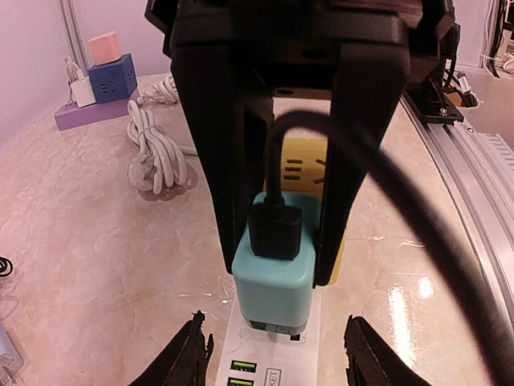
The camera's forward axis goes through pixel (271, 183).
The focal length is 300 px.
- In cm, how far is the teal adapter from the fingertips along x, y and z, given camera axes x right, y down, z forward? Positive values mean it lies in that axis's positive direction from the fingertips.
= (-0.1, -2.0, -0.9)
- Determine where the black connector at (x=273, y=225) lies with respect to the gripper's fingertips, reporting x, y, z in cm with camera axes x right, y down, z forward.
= (-0.1, -3.9, -1.4)
